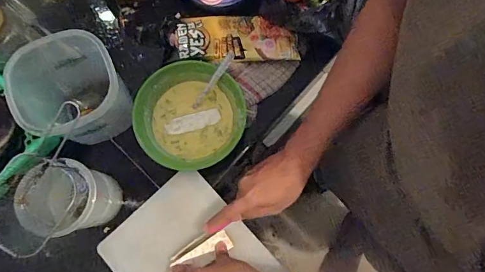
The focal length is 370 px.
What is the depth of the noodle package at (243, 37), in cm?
65.1
